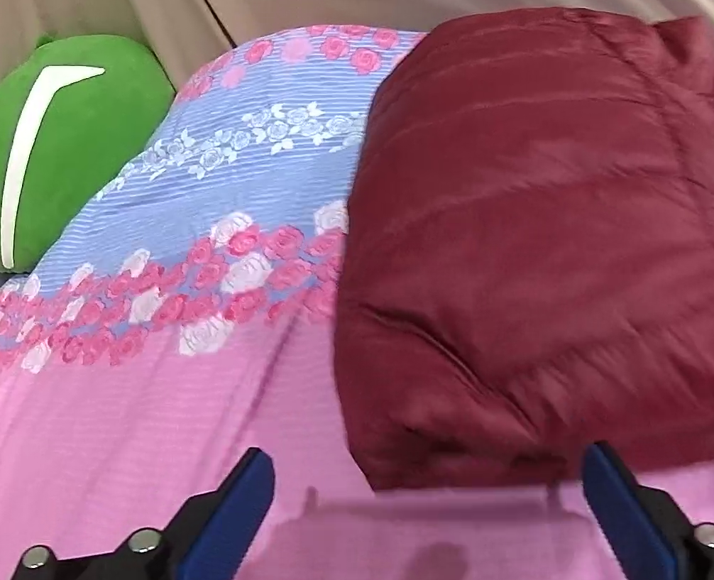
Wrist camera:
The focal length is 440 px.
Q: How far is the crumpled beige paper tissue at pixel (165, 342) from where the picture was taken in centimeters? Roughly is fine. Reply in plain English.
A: This photo doesn't show any crumpled beige paper tissue.
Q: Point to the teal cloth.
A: I can't spot any teal cloth.
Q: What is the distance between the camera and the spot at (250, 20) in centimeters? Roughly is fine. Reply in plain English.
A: Its depth is about 46 centimeters.
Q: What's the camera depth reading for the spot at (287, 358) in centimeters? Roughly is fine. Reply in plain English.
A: About 23 centimeters.
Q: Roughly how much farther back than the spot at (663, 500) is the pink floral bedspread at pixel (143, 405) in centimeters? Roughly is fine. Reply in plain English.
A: 16 centimeters behind.
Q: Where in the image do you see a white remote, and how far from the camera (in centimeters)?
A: I can't spot any white remote.
